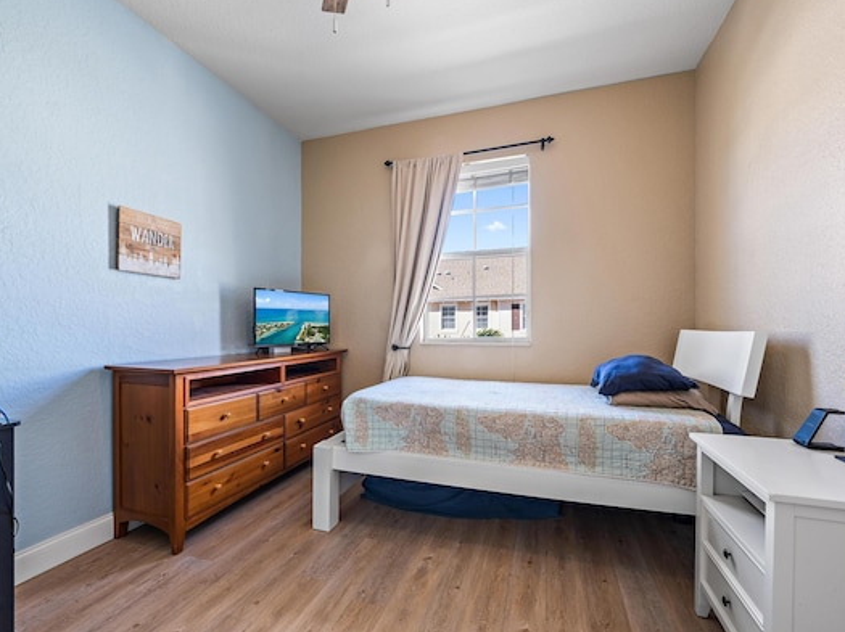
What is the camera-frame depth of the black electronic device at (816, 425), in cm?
131.7
